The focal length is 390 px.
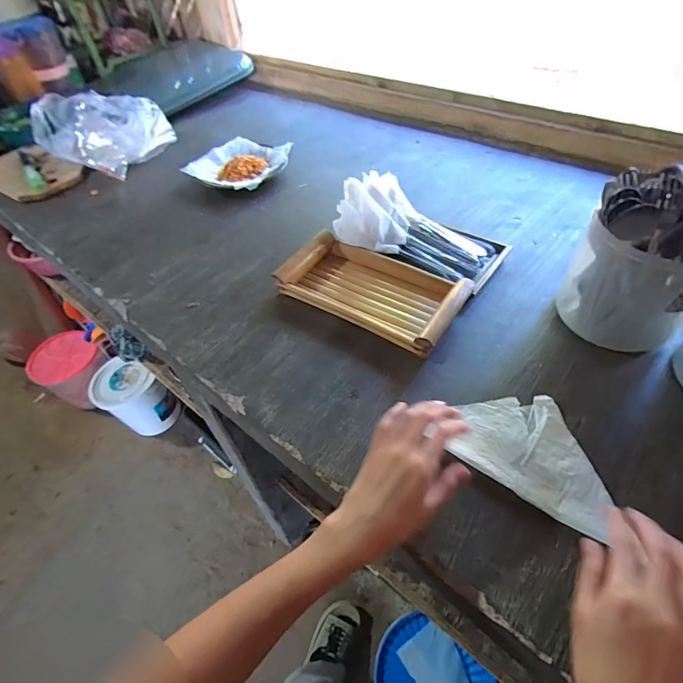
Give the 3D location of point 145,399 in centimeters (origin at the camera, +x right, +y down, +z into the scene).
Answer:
(-69.2, 20.6, 137.6)

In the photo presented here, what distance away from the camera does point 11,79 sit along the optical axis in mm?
988

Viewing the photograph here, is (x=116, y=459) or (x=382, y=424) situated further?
(x=116, y=459)

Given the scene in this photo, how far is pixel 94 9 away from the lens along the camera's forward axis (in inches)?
56.82

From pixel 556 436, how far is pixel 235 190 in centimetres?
66.0

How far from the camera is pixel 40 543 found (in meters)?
1.331

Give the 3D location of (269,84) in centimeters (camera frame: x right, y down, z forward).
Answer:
(-21.4, -77.0, 116.7)

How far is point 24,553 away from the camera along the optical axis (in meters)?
1.318

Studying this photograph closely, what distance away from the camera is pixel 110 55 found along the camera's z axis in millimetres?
1211

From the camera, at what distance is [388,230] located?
587 mm

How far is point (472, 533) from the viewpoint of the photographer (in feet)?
1.166

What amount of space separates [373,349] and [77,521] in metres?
1.449

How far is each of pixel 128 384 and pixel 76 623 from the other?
785 millimetres

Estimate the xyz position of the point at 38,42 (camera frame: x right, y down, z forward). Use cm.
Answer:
(-82.7, -81.7, 106.4)

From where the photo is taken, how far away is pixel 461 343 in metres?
0.493

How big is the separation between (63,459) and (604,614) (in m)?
1.841

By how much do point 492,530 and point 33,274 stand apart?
1769 millimetres

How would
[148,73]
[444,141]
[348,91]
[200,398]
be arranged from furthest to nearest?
1. [148,73]
2. [348,91]
3. [444,141]
4. [200,398]

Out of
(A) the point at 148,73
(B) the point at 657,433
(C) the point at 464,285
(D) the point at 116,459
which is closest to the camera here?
(B) the point at 657,433

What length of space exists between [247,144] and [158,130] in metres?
0.231

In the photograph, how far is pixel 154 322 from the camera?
1.811 feet

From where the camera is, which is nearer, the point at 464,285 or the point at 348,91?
the point at 464,285

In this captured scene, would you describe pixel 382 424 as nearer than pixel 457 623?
Yes
